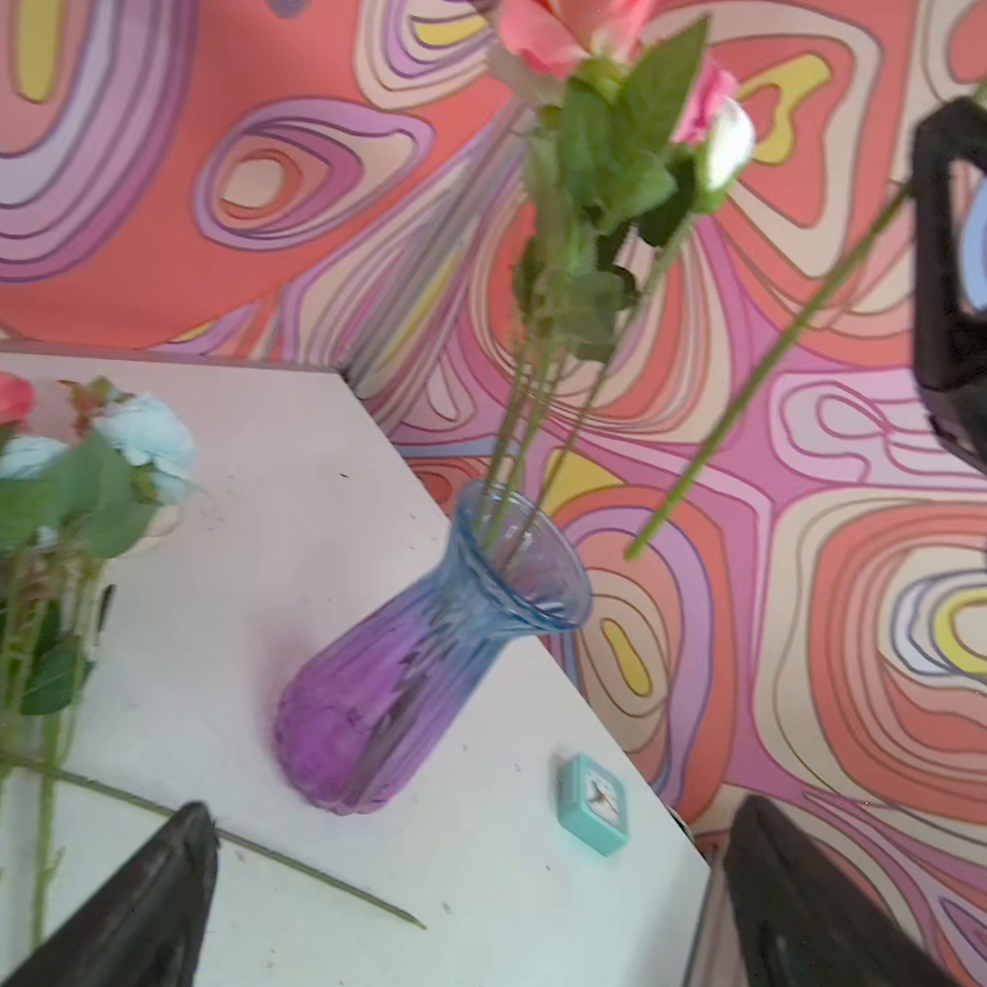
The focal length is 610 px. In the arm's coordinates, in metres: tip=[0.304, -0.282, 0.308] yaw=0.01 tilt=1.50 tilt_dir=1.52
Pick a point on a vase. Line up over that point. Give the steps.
Vase: pixel (420, 654)
Going straight down, the gripper lands: below the image
Error right in the image ≈ 0.087 m
Error up in the image ≈ 0.205 m
Image right, in the arm's axes = (cos(yaw), sin(yaw)) = (cos(0.01), sin(0.01)) = (1.000, 0.010)
Image up, in the arm's axes = (-sin(yaw), cos(yaw)) = (-0.010, 1.000)
Move = error right · image right + error up · image up = 0.087 · (1.000, 0.010) + 0.205 · (-0.010, 1.000) = (0.085, 0.206) m
New position = tip + move = (0.304, -0.282) + (0.085, 0.206) = (0.389, -0.076) m
Length of the move = √(0.085² + 0.206²) = 0.223 m
Lined up already (within 0.02 m)? 0.223 ≥ 0.02, so no
